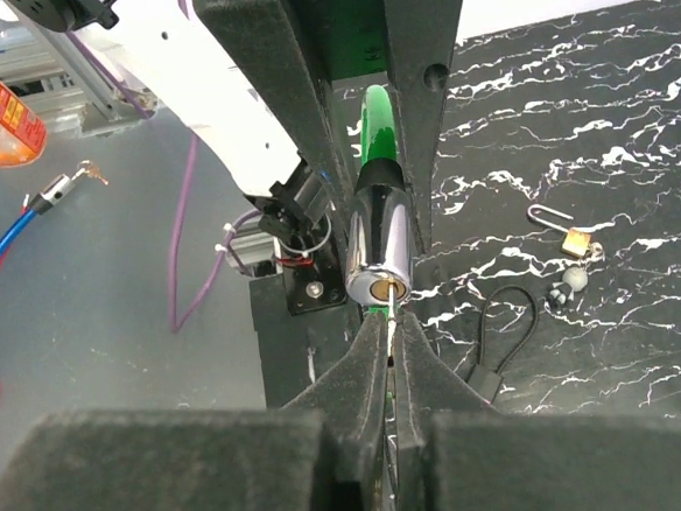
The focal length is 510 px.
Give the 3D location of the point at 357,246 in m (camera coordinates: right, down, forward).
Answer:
(0.006, -0.003, 0.166)

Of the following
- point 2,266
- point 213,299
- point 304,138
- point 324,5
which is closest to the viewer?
point 324,5

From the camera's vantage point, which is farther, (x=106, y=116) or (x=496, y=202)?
(x=106, y=116)

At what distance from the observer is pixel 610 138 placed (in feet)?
2.023

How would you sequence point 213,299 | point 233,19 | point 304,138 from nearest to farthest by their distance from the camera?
1. point 233,19
2. point 304,138
3. point 213,299

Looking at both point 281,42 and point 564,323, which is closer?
point 281,42

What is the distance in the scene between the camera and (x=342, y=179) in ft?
0.598

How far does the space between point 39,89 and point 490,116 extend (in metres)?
0.700

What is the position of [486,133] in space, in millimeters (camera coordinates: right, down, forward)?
(195, -162, 654)

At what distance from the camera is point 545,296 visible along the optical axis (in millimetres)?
546

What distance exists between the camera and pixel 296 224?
0.523 metres

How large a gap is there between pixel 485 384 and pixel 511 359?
0.045m

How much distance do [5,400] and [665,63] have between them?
93.7 cm

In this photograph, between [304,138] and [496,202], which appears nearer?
[304,138]

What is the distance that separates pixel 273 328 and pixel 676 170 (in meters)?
0.526

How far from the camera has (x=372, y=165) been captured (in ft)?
0.624

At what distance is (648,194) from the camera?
1.881 ft

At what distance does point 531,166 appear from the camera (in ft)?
2.036

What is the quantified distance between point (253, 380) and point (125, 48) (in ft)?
1.141

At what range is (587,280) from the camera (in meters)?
0.535

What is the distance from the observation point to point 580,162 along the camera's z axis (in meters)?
0.610

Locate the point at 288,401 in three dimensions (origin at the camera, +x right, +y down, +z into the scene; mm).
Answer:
(-54, 157, 551)

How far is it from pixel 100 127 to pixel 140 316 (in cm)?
32.1
